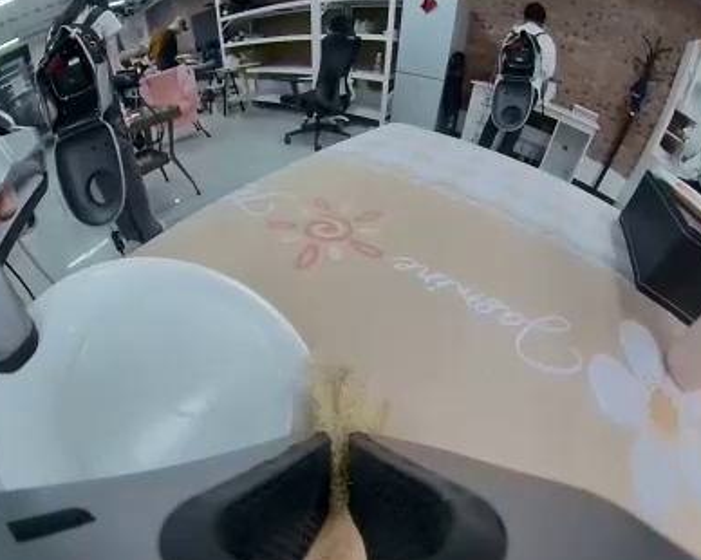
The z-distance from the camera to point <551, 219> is 30.4cm.
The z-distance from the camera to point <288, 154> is 224.6cm.
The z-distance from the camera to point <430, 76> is 223.4cm.
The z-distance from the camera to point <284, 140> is 248.6cm.
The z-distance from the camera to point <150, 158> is 150.4cm.
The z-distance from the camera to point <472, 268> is 23.0cm.
